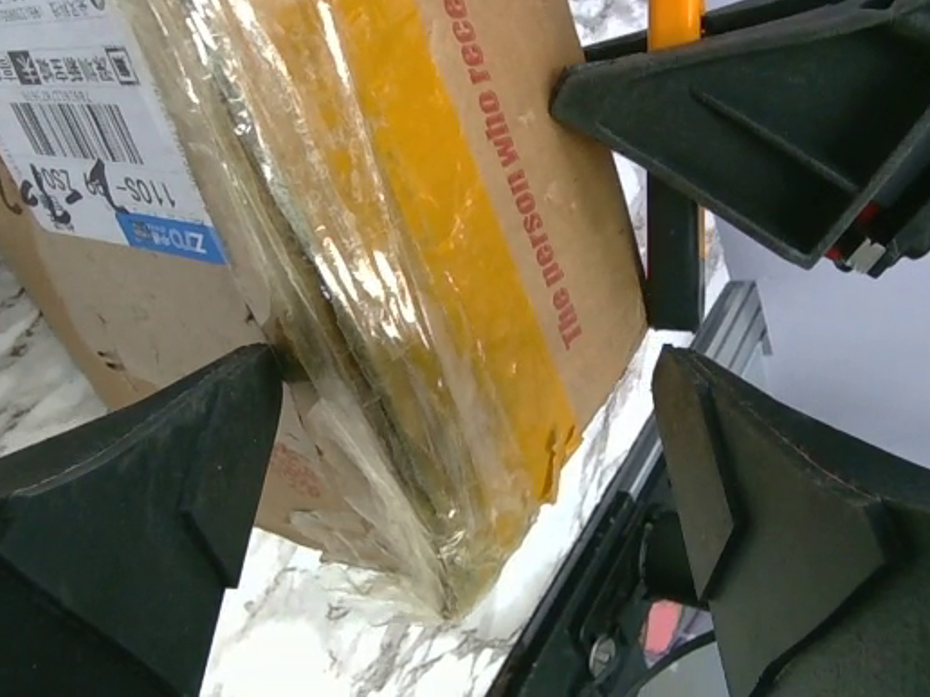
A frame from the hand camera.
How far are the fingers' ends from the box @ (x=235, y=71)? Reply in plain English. About 7.2 centimeters.
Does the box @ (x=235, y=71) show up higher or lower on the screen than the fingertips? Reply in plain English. The box @ (x=235, y=71) is higher in the frame.
